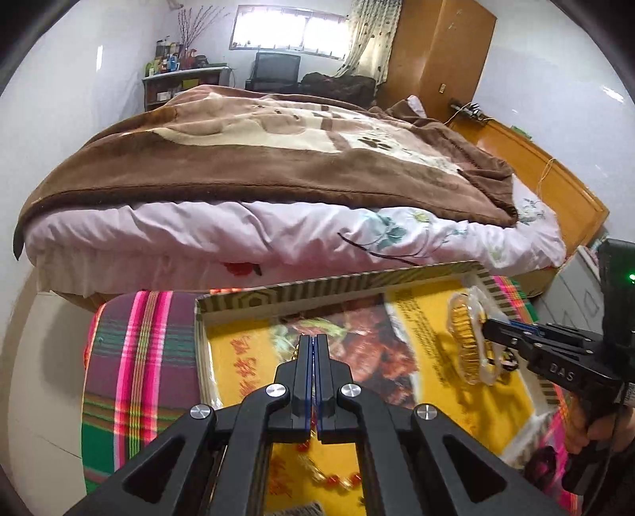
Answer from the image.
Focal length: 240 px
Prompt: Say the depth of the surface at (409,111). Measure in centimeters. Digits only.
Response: 139.0

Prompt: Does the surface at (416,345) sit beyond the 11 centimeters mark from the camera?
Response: Yes.

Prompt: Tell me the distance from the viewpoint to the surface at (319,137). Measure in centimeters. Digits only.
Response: 68.4

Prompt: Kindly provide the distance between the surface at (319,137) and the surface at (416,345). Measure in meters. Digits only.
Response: 0.701

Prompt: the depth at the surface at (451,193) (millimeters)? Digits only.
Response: 670

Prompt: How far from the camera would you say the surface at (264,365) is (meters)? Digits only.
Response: 0.173

